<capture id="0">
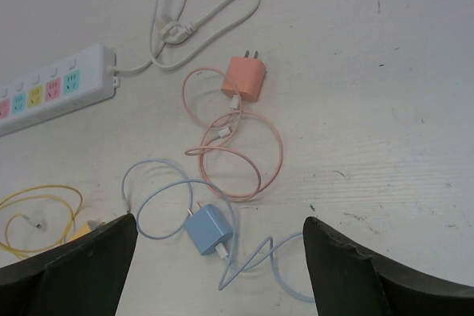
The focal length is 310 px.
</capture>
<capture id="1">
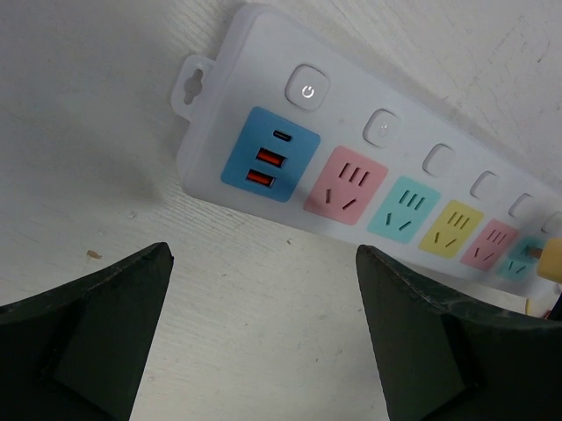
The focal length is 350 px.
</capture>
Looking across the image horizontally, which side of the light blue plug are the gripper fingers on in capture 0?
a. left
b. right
b.
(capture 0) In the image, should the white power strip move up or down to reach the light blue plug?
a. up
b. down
b.
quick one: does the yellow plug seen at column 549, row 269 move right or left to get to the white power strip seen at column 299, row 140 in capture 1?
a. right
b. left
b.
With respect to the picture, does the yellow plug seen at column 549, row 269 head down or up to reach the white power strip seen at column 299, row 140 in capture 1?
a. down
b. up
b.
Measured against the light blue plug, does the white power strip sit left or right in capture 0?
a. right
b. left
b.
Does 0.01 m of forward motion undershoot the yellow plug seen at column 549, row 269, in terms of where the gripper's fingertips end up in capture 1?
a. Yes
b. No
a.
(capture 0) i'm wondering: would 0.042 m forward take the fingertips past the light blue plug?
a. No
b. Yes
a.
